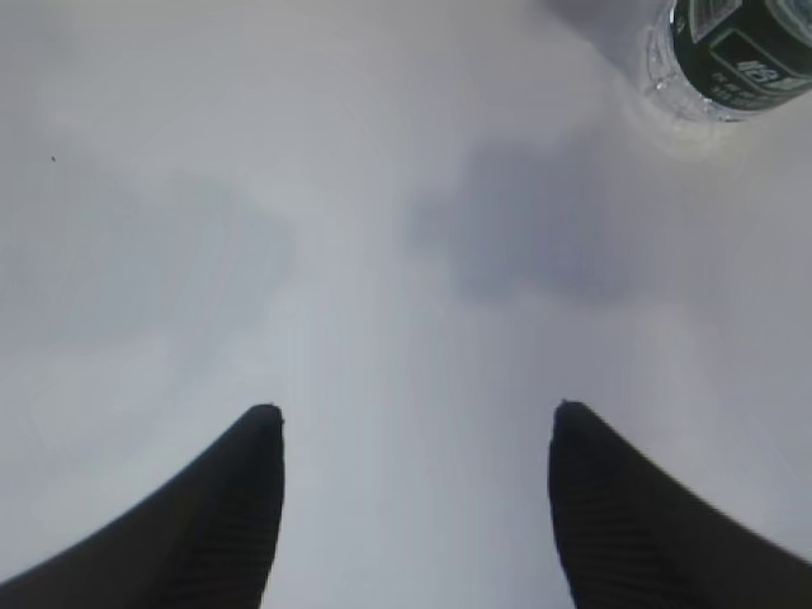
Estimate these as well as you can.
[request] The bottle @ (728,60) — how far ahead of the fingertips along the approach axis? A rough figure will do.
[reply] 5 inches.
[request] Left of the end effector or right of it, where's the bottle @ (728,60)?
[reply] Right.
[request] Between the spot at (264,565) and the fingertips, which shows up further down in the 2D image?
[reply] The spot at (264,565).
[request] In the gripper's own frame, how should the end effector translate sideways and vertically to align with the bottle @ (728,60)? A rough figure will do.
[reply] 4 inches to the right; 3 inches up.
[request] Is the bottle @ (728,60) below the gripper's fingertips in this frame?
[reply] No.
